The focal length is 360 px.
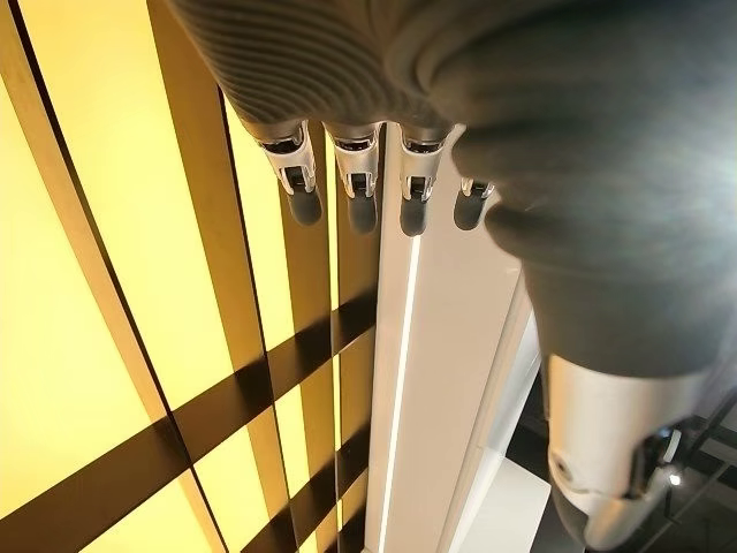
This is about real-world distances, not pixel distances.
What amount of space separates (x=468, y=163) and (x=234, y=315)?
726 millimetres

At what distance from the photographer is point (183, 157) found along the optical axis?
569mm

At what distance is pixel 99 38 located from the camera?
436mm

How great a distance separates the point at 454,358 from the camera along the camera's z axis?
2.822 feet

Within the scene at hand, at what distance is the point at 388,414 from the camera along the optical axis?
111.4 cm

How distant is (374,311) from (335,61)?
92.5 cm

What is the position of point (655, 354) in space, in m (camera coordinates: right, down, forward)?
(0.054, 0.011, 0.071)

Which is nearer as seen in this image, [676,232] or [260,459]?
[676,232]

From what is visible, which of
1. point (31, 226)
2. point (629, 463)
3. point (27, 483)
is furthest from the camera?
point (27, 483)

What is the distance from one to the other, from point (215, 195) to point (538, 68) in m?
0.63

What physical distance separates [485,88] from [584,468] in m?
0.09

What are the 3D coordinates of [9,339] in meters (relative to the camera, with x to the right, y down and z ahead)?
(-0.479, 0.055, 0.469)

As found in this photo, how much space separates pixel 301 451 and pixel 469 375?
61.9cm

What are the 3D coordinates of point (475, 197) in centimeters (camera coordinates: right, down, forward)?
(4.6, -4.7, 17.0)

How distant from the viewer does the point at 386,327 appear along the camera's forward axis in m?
0.96

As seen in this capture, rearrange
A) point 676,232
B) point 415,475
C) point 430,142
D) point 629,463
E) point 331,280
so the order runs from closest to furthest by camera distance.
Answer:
point 676,232 < point 629,463 < point 430,142 < point 331,280 < point 415,475

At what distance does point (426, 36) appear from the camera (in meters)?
0.06

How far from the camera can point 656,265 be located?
0.06 m

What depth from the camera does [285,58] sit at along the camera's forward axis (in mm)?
80

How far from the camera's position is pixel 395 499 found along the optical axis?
130.7cm

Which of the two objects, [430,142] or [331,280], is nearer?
[430,142]

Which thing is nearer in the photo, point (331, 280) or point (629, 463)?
point (629, 463)
